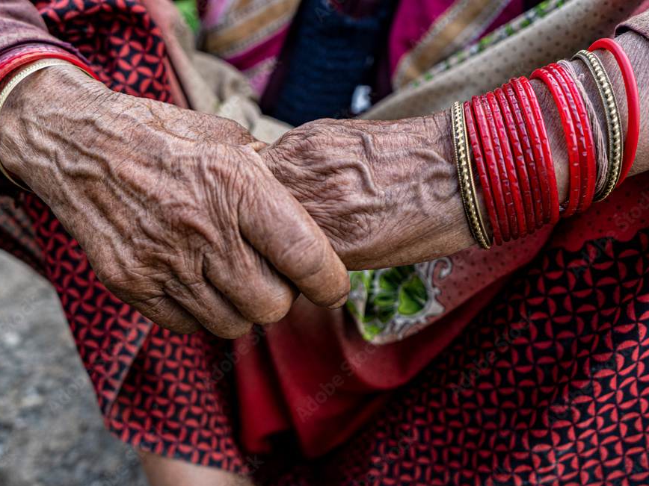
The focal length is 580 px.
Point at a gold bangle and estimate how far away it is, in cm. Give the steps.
Pixel: (610, 122)
Edges: (595, 54), (614, 187)
Apparent span = sqrt((614 - 595)**2 + (187 - 54)**2) = 134 px
True span ~ 6.0 cm
Distance from the camera = focal length * true span / apparent span = 580 * 6.0 / 134 = 26.0 cm
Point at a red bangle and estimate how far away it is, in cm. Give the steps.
Pixel: (567, 135)
Edges: (543, 68), (575, 211)
Apparent span = sqrt((575 - 543)**2 + (211 - 68)**2) = 147 px
True span ~ 6.7 cm
Distance from the camera = focal length * true span / apparent span = 580 * 6.7 / 147 = 26.4 cm
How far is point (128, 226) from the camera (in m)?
0.284
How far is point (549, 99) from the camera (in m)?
0.269
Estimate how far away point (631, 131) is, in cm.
25.8
